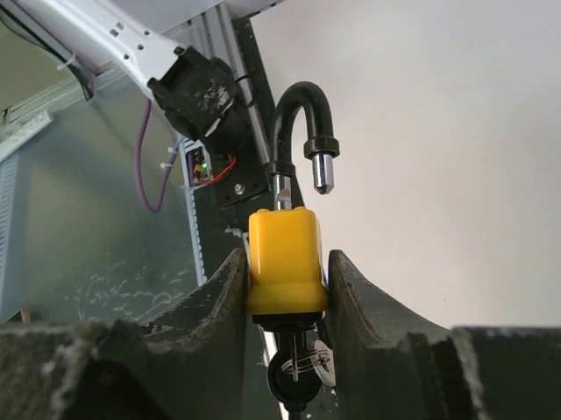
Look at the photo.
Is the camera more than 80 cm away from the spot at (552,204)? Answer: no
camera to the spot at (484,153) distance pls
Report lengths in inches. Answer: The spot at (484,153) sits about 16 in away.
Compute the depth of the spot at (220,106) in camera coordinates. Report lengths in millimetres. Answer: About 427 mm from the camera.
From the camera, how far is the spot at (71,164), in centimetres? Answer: About 65 cm from the camera.
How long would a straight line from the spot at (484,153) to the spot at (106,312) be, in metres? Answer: I'd say 0.50 m.
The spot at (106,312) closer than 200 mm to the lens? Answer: no
